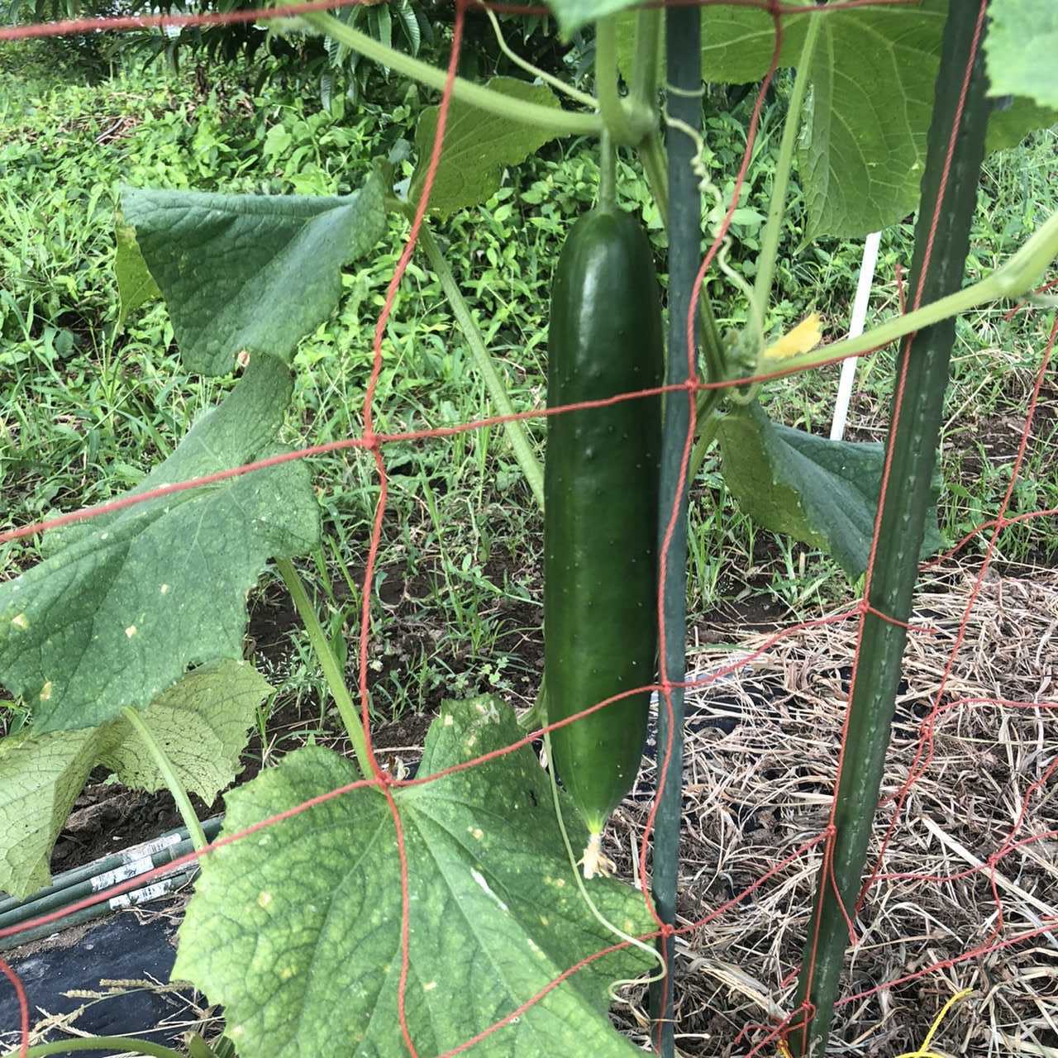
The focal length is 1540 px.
[request] real length of the cucumber stem near 782,183 in millimeters?
[reply] 110
[request] width of the green metal stake near 900,511 in millimeters?
[reply] 14
[request] Does the hanging green cucumber near 602,512 fit in 90 mm of space side to side? True or false?
[reply] true
[request] Looking at the cucumber stem near 782,183, how wide is it in millimeters?
[reply] 6
[request] Depth-wise, the green leaf with veins near 251,264 or the white plastic stake near 854,333: which comes first?
[reply] green leaf with veins
[request] How long is the hanging green cucumber near 602,512 please in millimeters?
[reply] 242
